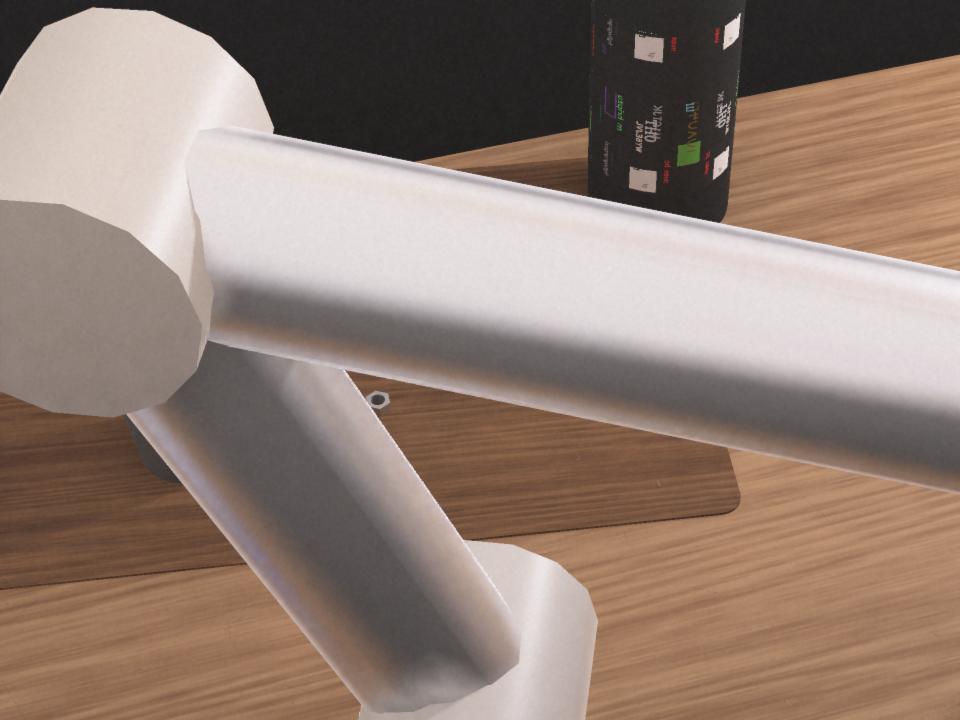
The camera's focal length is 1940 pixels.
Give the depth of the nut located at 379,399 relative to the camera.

1.092 m.

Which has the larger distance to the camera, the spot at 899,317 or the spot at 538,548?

The spot at 538,548.

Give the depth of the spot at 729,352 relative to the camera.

0.565 m.

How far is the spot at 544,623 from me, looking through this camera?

0.741 m.

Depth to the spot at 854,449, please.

0.576 m.

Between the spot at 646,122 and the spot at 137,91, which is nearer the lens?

The spot at 137,91.

